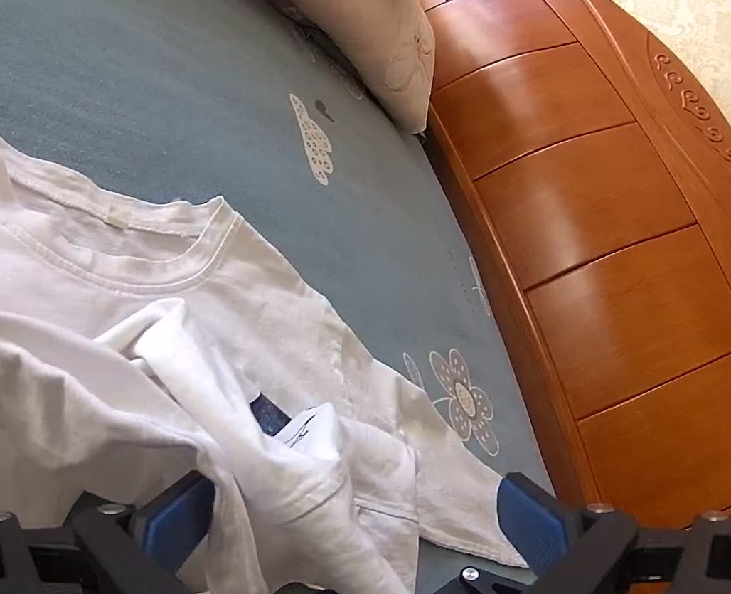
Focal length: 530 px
Please tell me the depth of the spot at pixel 392,124 as seen from the camera. (Unit: centimeters) Just the number. -> 98.1
Report the depth value at the spot at pixel 164,506. (Unit: centimeters) Just the number. -> 10.1
Which is farther out, the spot at pixel 57,321 or the spot at pixel 235,294? -> spot at pixel 235,294
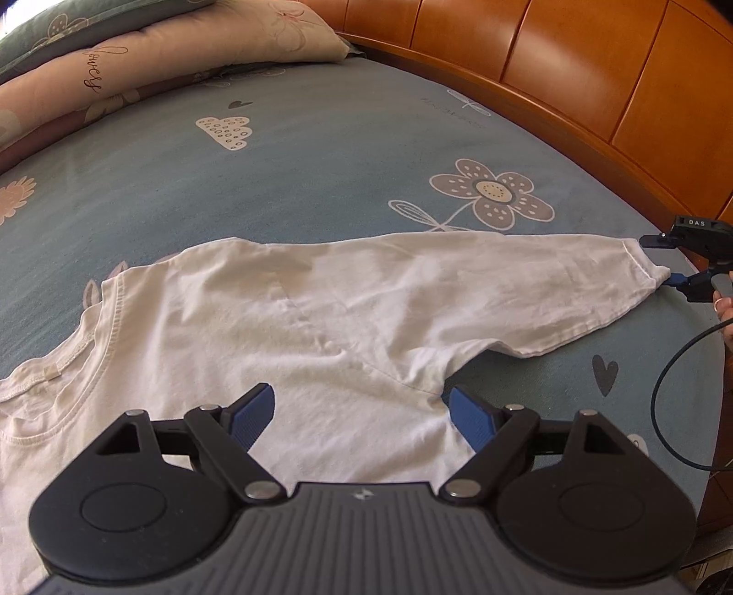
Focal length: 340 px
Please tell me the depth of the spot at pixel 474,339 as seen from the camera. (Unit: centimeters) Just the number. -> 22.5
Report the depth value at the spot at pixel 249,369. (Unit: centimeters) Just the number. -> 20.8
Which is farther out, the spot at pixel 613,464 or the spot at pixel 365,181? -> spot at pixel 365,181
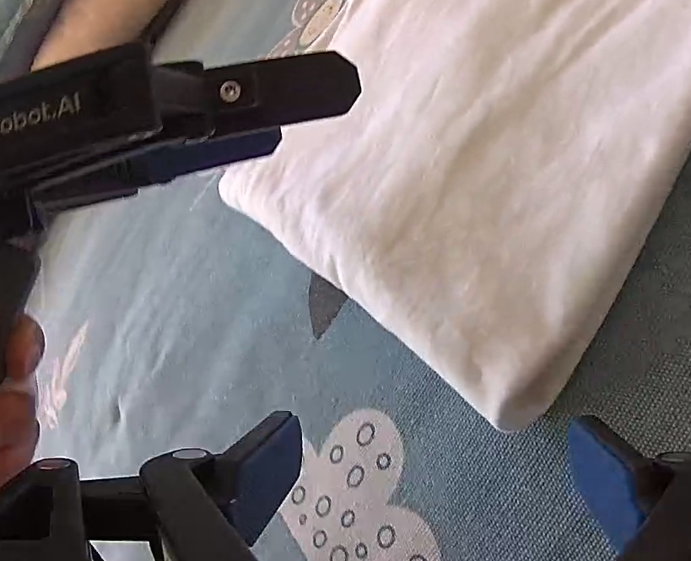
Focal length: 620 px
Please tell me the depth of the spot at pixel 592,187 as seen from the camera. (Unit: centimeters) Just the number. -> 17.4
Report the depth value at the spot at pixel 23,199. (Unit: centimeters) Just the number. -> 14.9
Which is farther out, the spot at pixel 99,355 or the spot at pixel 140,389? -> spot at pixel 99,355
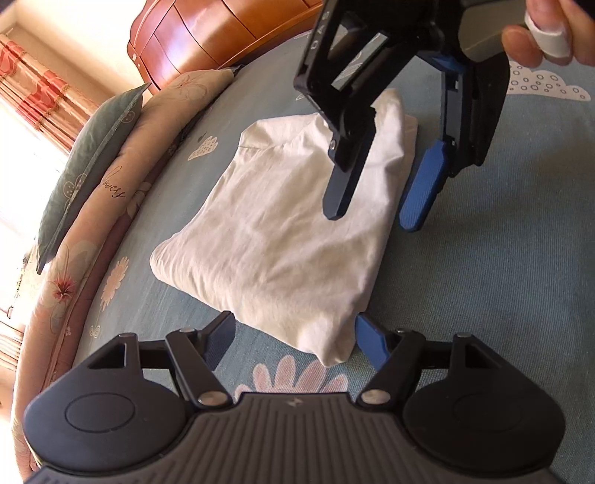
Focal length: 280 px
Please tell me the depth of the spot at pixel 485,247 as seen from the camera. (Unit: centimeters) Just the number. -> 14.1
Report the depth value at the spot at pixel 326,334. (Unit: centimeters) Just the number. -> 16.3
Which is farther out, the spot at pixel 475,119 or the spot at pixel 135,458? -> spot at pixel 475,119
